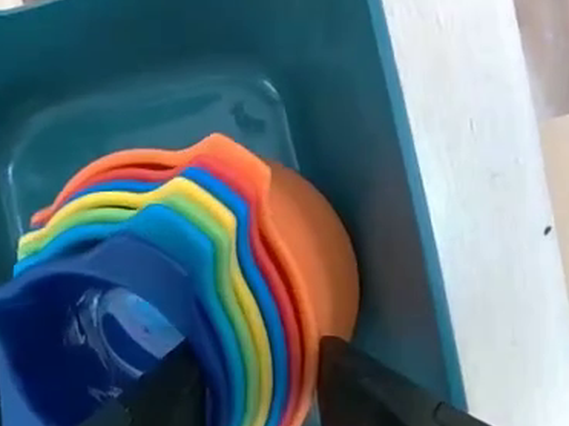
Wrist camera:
Question: If the dark blue cup at (80, 356) started tipping sideways toward the measuring cups at (226, 226), which side of the dark blue cup at (80, 356), right or left as the camera sees it, would need a brace?
Answer: right

Question: If a divider were set up midway between the dark blue cup at (80, 356) and the nested rims at (247, 356), which compartment would the nested rims at (247, 356) end up in, from the camera's view: right or left?
Answer: right

Question: If your eyes travel up the frame, which of the measuring cups at (226, 226) or the dark blue cup at (80, 356) is the final one they meet?
Answer: the measuring cups

Question: Treated as a south-up map, would the nested rims at (247, 356) lie to the north of the measuring cups at (226, 226)?
Answer: yes

